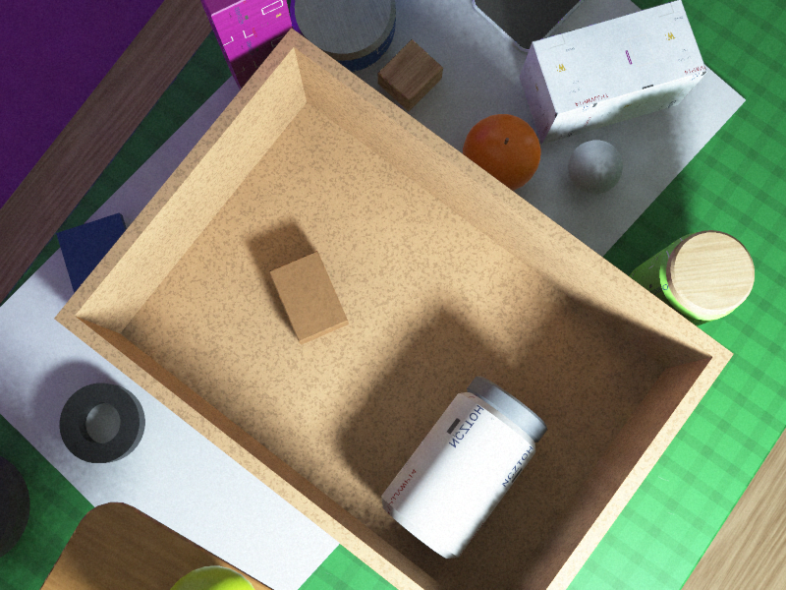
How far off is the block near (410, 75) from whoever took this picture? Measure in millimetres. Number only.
801
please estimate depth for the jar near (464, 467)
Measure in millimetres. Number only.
710
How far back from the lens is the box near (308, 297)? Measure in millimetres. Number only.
775
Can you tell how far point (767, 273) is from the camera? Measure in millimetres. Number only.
810
